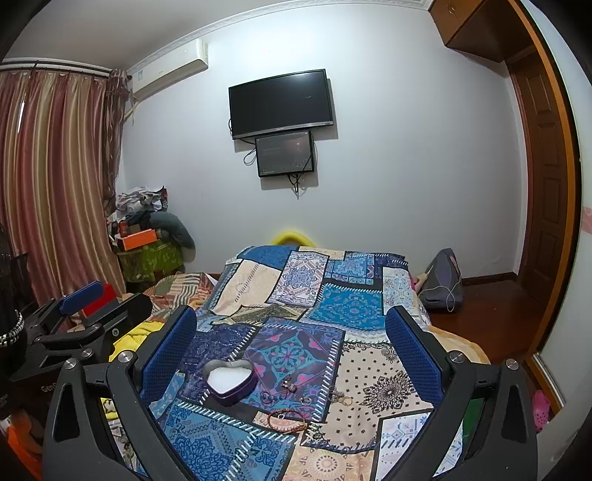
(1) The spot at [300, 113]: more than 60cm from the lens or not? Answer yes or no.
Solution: yes
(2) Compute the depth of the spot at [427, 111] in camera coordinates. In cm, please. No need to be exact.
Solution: 122cm
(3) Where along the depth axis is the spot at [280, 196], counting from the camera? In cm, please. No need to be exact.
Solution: 165cm
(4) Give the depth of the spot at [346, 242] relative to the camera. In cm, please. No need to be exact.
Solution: 165cm
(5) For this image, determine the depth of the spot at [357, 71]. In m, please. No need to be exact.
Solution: 1.25m
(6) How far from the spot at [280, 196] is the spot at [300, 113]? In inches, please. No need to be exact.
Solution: 25in
